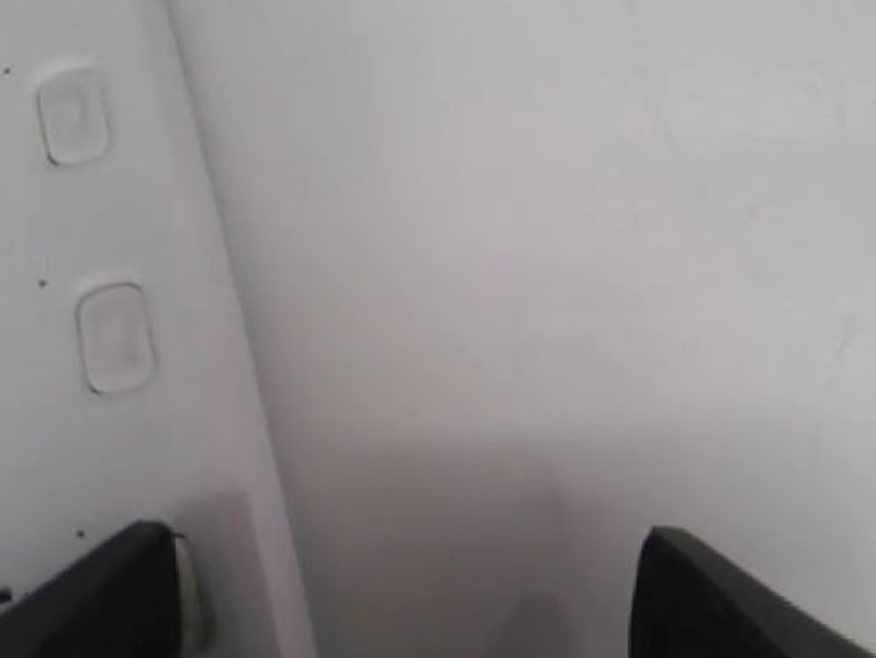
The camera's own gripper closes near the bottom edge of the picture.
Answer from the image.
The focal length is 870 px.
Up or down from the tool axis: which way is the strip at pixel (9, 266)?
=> Up
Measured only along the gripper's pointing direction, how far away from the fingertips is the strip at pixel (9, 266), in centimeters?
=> 4.1 cm
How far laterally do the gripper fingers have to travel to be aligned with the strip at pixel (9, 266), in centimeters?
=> Left by 6.4 cm
